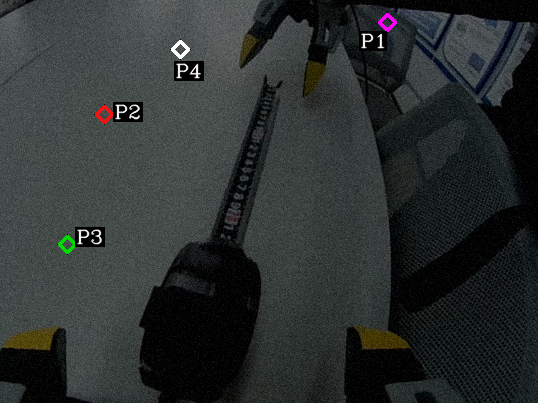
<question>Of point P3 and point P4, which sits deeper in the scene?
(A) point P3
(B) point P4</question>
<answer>B</answer>
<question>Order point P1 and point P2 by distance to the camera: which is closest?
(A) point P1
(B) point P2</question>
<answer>B</answer>
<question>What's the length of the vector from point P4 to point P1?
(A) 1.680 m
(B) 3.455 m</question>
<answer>A</answer>
